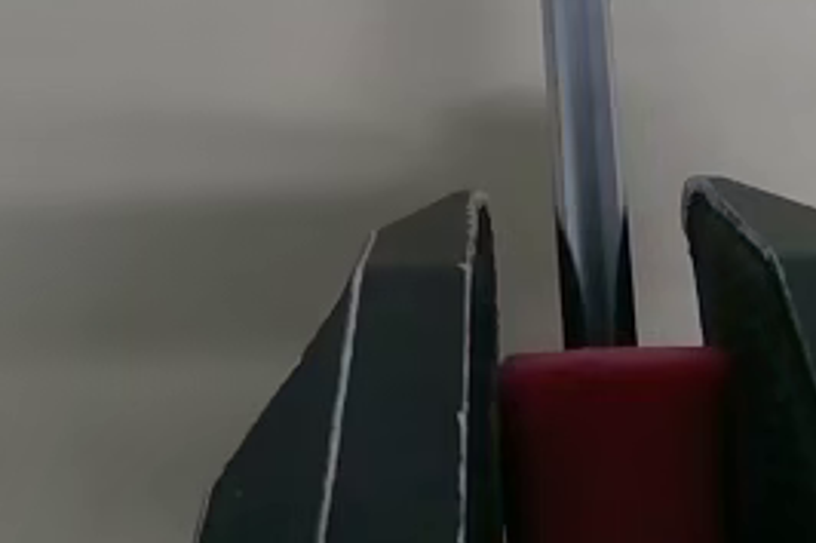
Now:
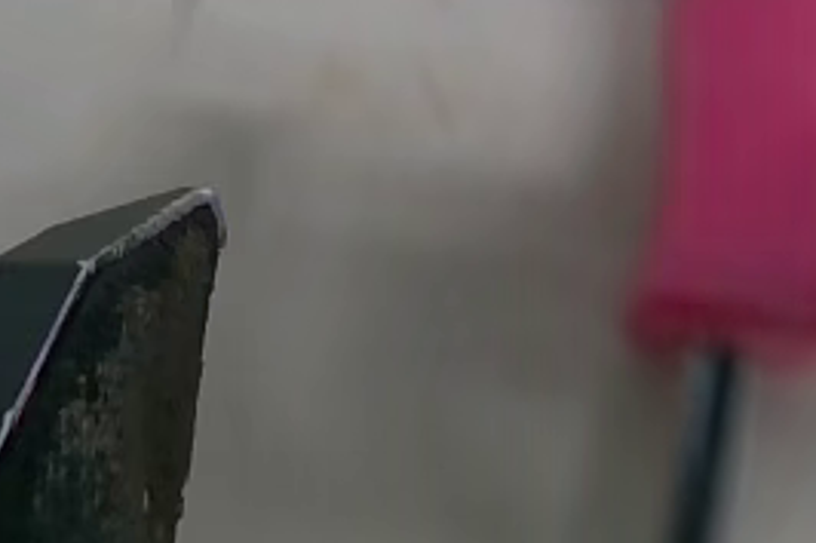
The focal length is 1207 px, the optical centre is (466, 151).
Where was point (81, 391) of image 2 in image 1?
on the gripper
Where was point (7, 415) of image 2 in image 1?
on the gripper
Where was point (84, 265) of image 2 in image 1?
on the gripper
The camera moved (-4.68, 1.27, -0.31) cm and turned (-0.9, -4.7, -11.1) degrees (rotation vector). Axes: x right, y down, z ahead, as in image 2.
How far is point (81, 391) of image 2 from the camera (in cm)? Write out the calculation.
Same point in image 1: it moves with the camera, so can't triangulate
Estimated depth ≈ 6.9 cm
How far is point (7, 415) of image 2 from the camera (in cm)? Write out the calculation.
Same point in image 1: it moves with the camera, so can't triangulate
Estimated depth ≈ 6.2 cm
